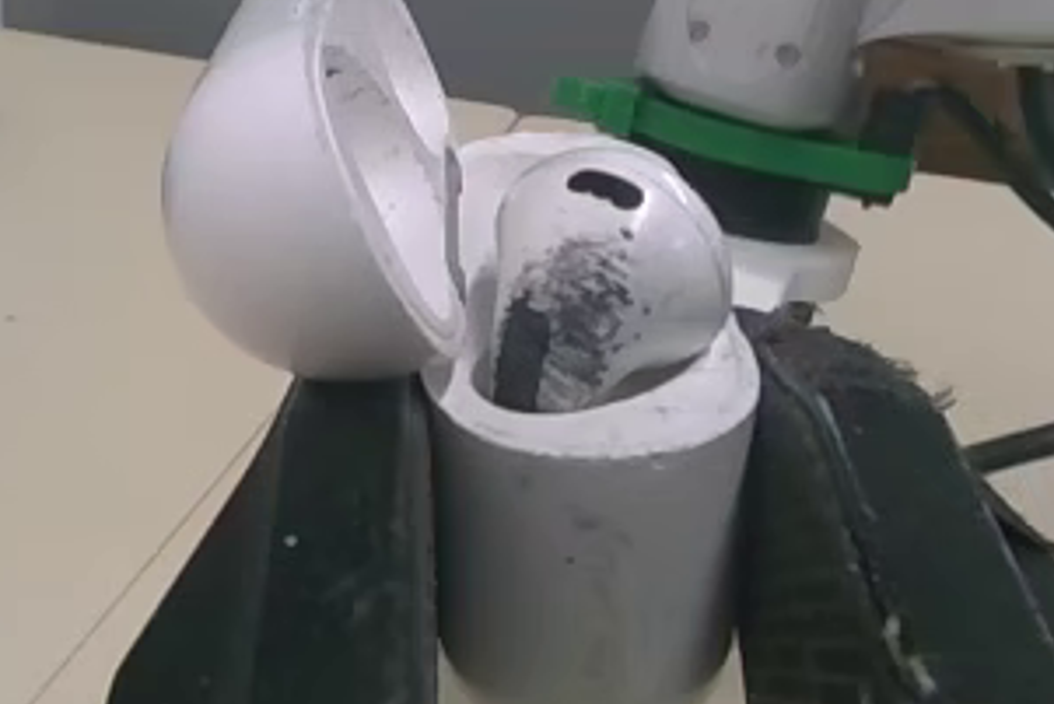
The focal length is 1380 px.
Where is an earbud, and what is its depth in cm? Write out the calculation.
Location: (611, 246)
Edges: (495, 278), (730, 278)
Span in pixels = 730 - 495 = 235 px
Actual span: about 1.4 cm
Distance = focal length * actual span / span in pixels = 1380 * 1.4 / 235 = 8.2 cm
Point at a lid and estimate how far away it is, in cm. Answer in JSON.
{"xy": [313, 166], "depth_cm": 7.3}
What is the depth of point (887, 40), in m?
0.26
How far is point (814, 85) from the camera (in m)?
0.26
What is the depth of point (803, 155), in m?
0.27
